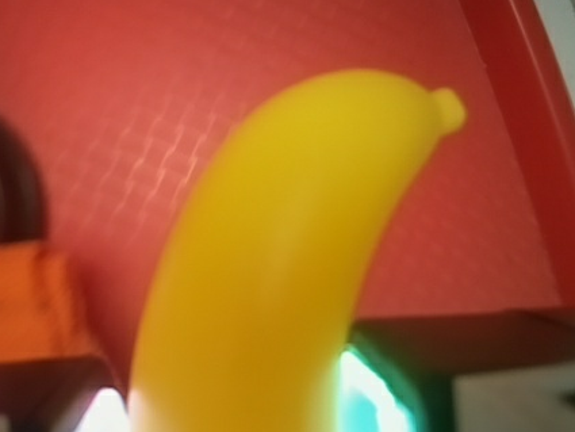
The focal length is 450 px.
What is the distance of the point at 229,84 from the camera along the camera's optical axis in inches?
6.38

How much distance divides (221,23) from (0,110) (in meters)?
0.09

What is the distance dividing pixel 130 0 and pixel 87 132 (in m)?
0.05

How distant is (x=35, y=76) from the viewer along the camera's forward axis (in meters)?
0.15

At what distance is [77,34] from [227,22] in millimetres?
54

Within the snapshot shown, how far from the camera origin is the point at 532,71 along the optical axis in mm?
171

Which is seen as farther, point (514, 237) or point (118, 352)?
point (514, 237)

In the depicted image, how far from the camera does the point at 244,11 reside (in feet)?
0.54

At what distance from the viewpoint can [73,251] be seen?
0.15m

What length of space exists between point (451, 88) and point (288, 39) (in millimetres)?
66

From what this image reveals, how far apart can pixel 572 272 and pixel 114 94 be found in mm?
188

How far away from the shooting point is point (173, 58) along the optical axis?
15.8cm

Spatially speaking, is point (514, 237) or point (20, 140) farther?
point (514, 237)

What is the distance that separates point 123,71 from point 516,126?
0.15 meters

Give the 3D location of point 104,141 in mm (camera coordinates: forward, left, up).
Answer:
(153, 64, 27)

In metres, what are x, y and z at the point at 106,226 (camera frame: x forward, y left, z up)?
(0.153, 0.064, -0.004)

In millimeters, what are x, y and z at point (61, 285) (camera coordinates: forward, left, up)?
(110, 59, -18)

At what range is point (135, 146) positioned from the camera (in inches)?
6.10

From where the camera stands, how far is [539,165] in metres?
0.18

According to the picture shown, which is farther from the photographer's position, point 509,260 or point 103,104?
point 509,260

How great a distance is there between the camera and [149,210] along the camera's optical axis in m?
0.16
